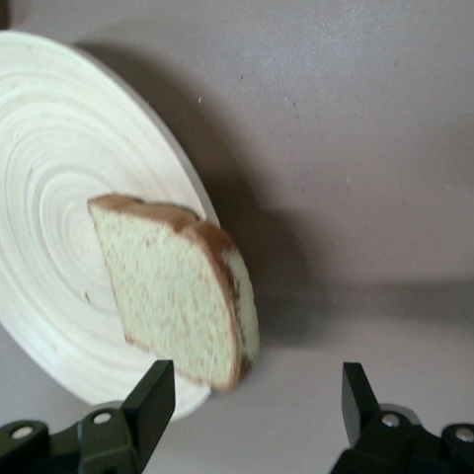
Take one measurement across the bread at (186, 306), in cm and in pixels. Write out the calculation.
Real size ≈ 11.5 cm
Endpoints: (156, 202), (210, 387)
Apparent size = √((210 - 156)² + (387 - 202)²) = 193 px
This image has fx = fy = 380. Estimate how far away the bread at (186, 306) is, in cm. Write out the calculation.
Depth = focal length · real size / apparent size = 380 · 11.5 / 193 = 22.6 cm
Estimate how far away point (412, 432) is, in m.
0.107
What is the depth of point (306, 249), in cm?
23.3
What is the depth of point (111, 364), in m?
0.327
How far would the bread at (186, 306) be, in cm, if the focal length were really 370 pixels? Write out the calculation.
Depth = focal length · real size / apparent size = 370 · 11.5 / 193 = 22.0 cm
